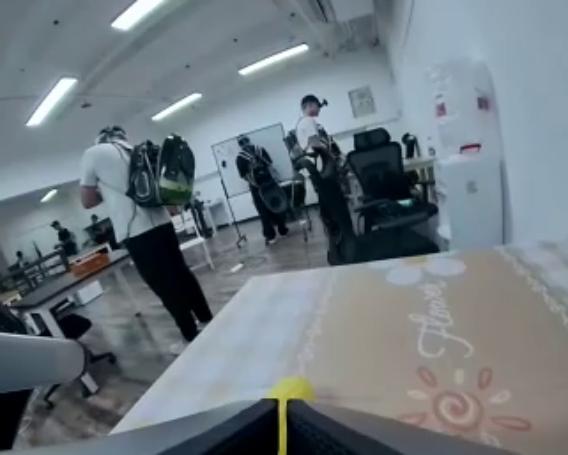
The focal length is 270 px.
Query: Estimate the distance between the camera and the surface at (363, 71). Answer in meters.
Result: 4.42
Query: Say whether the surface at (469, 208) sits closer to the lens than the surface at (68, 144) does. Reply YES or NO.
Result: YES.
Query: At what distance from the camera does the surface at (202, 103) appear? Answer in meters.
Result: 5.02
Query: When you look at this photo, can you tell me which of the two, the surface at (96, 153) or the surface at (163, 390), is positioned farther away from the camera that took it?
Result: surface at (96, 153)
